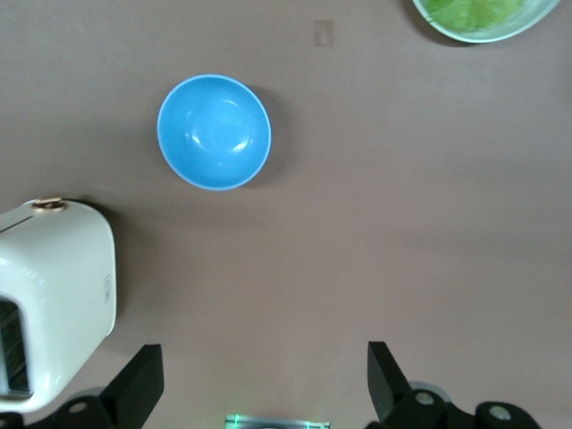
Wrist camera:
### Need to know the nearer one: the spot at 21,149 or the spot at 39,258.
the spot at 39,258

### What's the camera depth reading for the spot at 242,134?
44.9cm

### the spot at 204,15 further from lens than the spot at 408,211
nope

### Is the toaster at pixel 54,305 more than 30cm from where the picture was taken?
yep

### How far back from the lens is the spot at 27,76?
43.9cm

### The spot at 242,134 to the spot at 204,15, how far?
14.7cm

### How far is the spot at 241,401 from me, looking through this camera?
62.3cm

